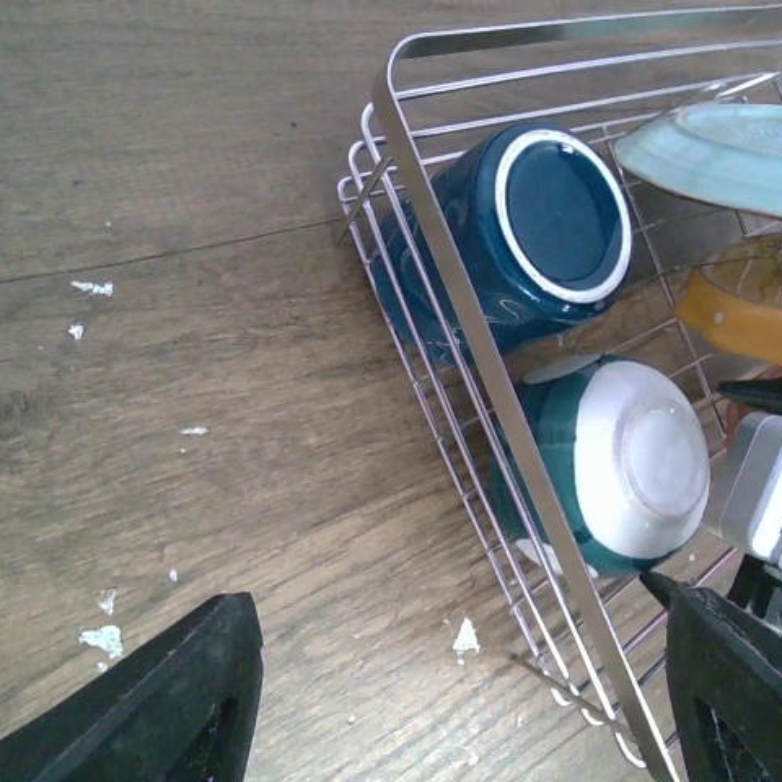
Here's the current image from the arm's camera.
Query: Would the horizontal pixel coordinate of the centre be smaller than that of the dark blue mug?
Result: Yes
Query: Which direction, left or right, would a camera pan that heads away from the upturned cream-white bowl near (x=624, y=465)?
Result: Left
